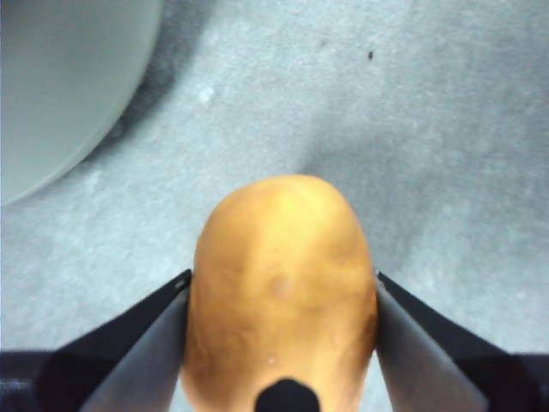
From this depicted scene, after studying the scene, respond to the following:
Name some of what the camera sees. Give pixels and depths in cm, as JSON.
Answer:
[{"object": "potato", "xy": [282, 293], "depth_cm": 8.9}]

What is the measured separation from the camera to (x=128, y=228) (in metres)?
0.221

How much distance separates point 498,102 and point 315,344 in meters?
0.162

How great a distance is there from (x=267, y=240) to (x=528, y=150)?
15.8 cm

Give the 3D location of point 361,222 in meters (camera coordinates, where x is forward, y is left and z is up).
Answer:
(0.201, -0.042, -0.009)

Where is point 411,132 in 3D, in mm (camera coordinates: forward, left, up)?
(196, -66, 37)

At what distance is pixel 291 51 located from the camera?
0.204 metres

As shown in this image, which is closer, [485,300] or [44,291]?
[485,300]

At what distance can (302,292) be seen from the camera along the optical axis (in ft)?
0.298

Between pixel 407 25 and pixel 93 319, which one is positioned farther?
pixel 93 319

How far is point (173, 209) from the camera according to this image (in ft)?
0.711

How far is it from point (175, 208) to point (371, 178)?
109mm

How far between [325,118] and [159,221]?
10.8 cm

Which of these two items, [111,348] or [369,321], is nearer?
[111,348]

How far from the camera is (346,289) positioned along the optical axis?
98 millimetres

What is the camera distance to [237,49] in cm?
20.9

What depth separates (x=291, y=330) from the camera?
8.7 centimetres

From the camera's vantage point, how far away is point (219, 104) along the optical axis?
0.693 feet
